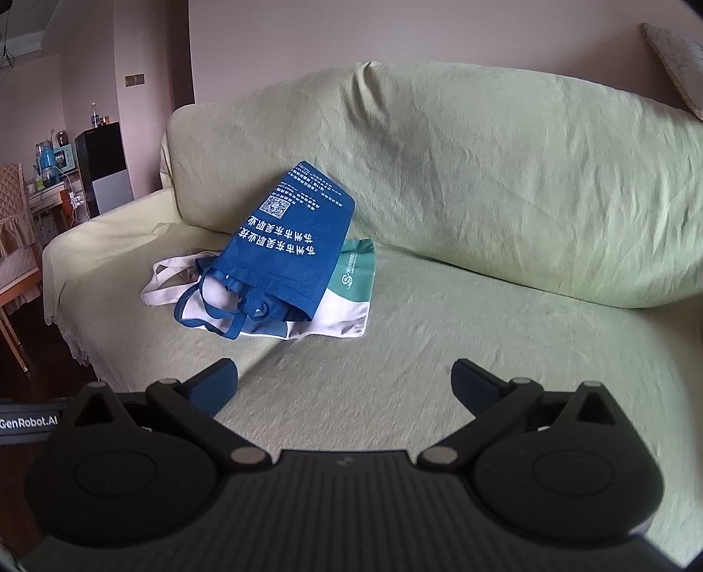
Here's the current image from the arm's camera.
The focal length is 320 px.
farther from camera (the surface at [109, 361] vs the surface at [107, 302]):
surface at [107, 302]
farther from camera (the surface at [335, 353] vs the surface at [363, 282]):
surface at [363, 282]
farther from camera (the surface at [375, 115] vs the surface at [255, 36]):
surface at [255, 36]
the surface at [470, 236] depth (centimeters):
67
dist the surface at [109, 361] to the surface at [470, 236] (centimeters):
85
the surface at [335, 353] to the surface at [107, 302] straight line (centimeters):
64
